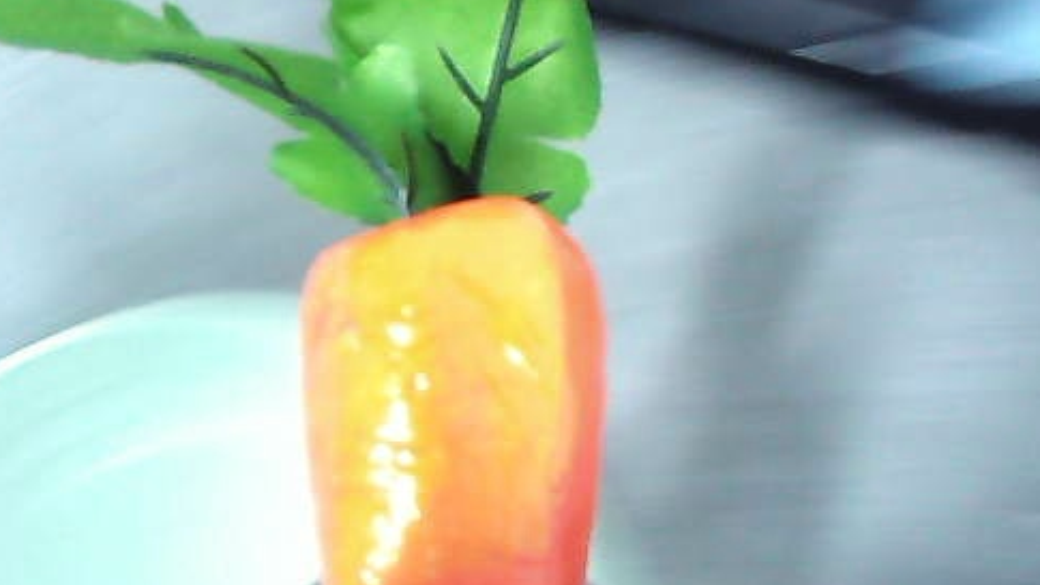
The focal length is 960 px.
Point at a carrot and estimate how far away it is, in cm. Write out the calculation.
Location: (451, 322)
Endpoints: (323, 573), (585, 560)
Size in the image = sqrt((585 - 323)^2 + (573 - 560)^2) = 262 px
Actual size ≈ 3.0 cm
Distance = focal length * actual size / size in the image = 960 * 3.0 / 262 = 11.0 cm
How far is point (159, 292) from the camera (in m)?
0.271
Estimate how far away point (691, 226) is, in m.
0.245
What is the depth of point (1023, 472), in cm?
20.5
